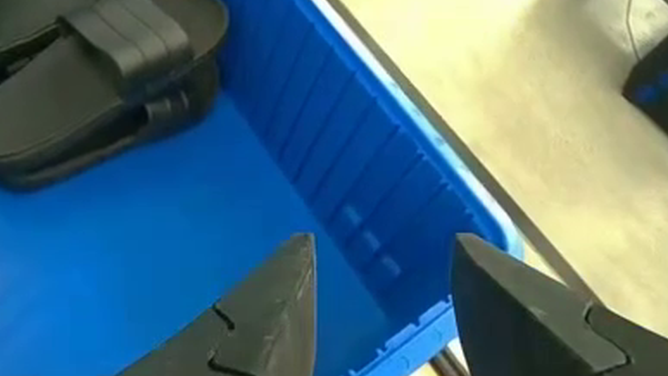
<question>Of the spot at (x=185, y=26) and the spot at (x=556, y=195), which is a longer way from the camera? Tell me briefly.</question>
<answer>The spot at (x=556, y=195) is more distant.</answer>
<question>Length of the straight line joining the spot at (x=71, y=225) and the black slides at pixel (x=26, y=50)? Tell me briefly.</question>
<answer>17 cm</answer>
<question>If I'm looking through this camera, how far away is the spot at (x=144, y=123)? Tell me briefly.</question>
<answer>The spot at (x=144, y=123) sits about 56 cm away.</answer>
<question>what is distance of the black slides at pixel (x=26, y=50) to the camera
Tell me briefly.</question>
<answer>I'd say 54 cm.</answer>
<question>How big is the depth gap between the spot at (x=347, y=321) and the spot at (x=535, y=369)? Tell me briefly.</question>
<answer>Looks like 50 cm.</answer>
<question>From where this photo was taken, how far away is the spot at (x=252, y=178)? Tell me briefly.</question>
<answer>That's 63 cm.</answer>
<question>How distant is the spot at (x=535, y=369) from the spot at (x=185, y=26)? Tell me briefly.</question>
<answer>Roughly 54 cm in a straight line.</answer>
